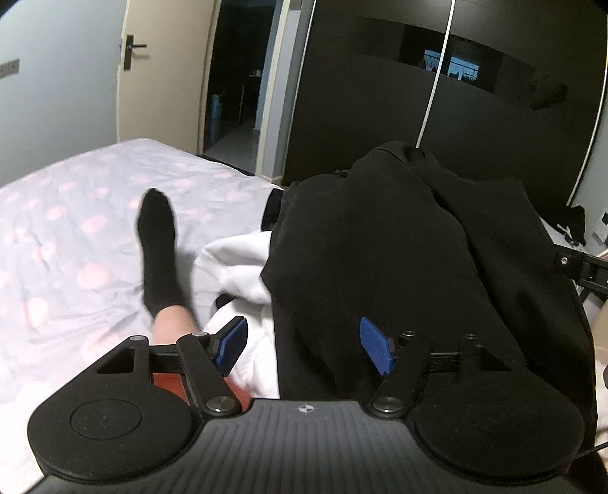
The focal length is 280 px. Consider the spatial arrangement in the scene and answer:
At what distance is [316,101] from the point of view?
1.63 meters

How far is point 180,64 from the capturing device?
1.49 meters

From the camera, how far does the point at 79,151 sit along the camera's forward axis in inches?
50.21

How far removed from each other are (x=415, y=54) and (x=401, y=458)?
1.73 metres

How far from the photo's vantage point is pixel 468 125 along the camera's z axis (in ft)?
4.06

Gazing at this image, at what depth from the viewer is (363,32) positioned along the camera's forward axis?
50.12 inches

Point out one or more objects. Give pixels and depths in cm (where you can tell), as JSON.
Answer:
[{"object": "black garment", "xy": [399, 247]}, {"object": "bed", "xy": [76, 228], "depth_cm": 50.0}]

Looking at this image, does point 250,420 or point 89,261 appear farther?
point 89,261

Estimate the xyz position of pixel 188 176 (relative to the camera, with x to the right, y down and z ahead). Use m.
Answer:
(-0.357, -0.233, 0.801)

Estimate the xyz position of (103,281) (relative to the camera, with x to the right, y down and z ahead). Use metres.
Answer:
(-0.354, 0.052, 0.408)

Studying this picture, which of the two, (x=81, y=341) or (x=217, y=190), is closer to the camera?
(x=81, y=341)

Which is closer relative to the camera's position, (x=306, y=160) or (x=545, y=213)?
(x=545, y=213)

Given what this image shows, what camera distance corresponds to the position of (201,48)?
1.53 metres

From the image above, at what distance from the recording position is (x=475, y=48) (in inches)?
39.38

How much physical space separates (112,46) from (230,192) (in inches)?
59.14

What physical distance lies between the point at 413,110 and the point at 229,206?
4.105ft

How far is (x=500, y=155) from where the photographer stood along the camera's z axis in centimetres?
119.9

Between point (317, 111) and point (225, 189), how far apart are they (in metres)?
1.19
